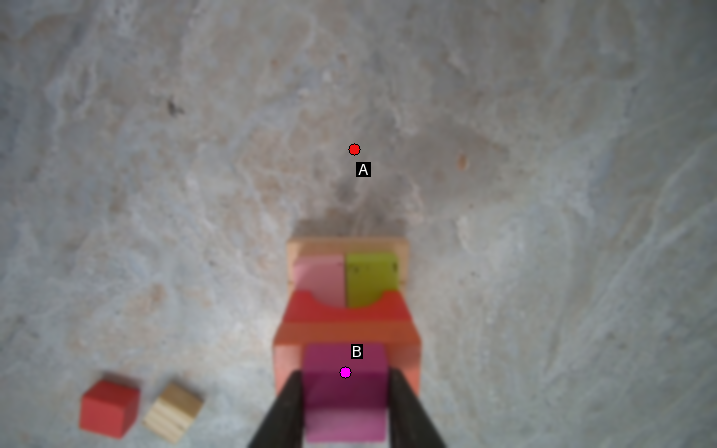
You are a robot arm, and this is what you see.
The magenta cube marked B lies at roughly 8.5 centimeters from the camera.
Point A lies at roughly 15.4 centimeters from the camera.
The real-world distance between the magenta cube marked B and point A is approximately 11.6 centimeters.
